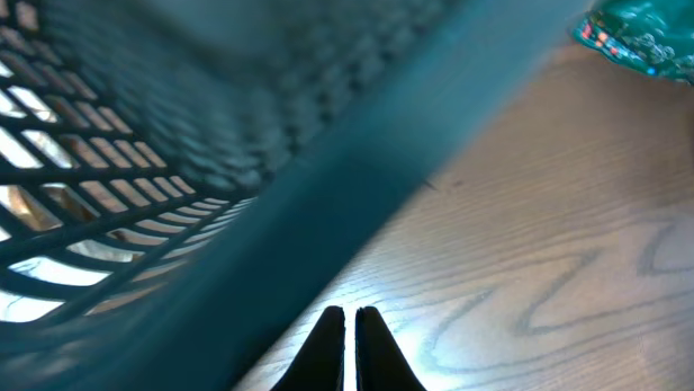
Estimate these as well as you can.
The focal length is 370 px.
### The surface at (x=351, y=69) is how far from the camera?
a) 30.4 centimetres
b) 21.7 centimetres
a

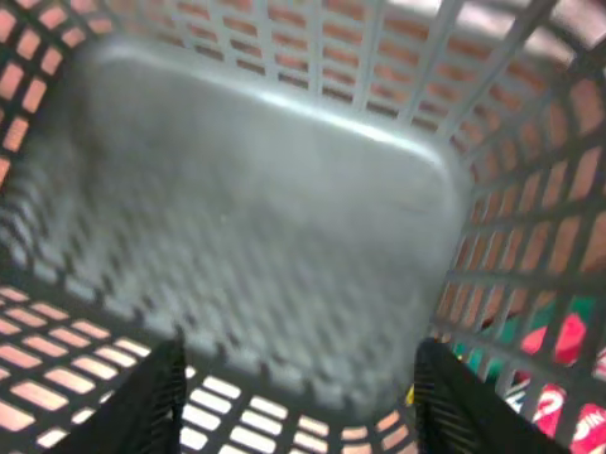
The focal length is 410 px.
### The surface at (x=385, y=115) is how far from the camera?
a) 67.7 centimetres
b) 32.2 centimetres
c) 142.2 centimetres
b

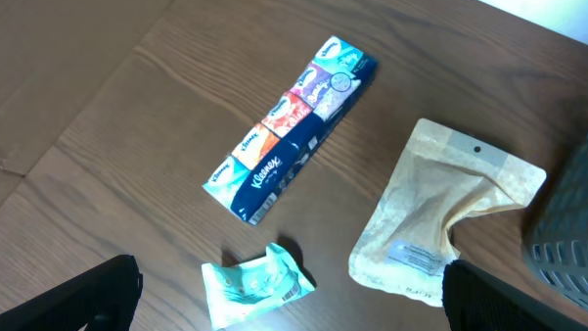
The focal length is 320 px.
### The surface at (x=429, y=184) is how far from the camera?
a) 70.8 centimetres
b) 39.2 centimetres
b

